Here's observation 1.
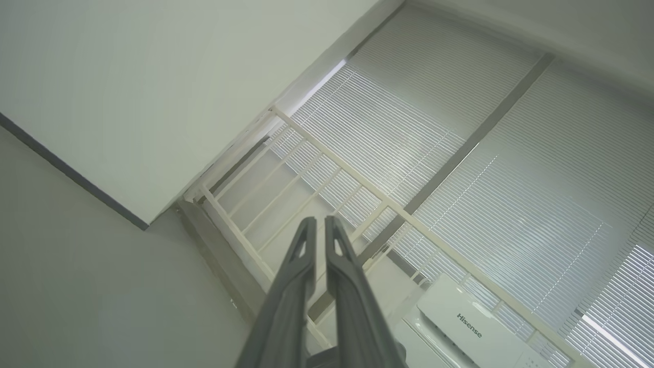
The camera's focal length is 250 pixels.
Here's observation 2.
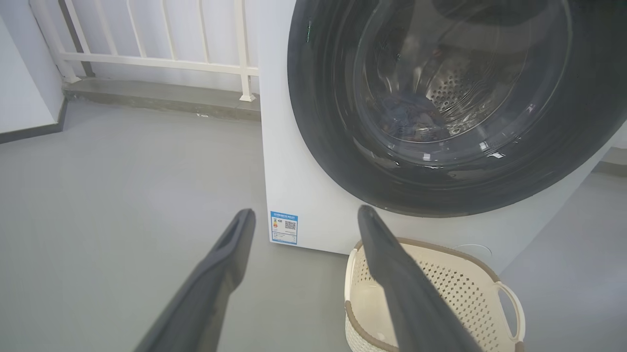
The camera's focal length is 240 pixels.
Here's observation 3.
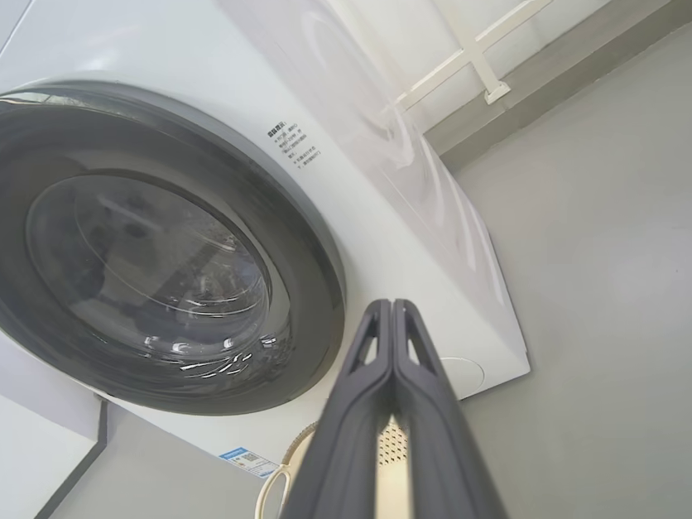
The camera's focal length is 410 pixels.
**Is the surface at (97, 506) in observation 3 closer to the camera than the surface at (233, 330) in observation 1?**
no

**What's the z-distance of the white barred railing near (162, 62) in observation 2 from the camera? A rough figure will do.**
108 cm

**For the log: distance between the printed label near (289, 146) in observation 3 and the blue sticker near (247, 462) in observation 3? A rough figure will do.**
62 cm

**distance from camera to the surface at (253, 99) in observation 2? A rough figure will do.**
114 cm

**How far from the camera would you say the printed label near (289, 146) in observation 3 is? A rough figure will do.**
38 cm

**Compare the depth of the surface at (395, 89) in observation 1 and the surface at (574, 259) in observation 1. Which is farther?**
the surface at (395, 89) in observation 1

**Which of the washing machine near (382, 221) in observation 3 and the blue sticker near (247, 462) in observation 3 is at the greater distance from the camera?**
the blue sticker

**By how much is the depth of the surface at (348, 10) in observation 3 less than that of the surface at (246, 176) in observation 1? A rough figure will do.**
56 cm

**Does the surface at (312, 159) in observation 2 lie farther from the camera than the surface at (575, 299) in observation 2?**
no

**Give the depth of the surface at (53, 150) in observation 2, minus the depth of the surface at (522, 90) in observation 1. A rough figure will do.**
-42 cm

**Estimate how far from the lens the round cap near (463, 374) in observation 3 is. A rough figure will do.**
55 cm

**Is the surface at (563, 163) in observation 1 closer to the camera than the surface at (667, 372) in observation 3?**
no

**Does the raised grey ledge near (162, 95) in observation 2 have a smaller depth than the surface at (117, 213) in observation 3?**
no

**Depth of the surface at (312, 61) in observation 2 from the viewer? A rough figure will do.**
32 cm

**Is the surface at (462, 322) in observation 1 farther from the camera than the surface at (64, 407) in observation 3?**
no

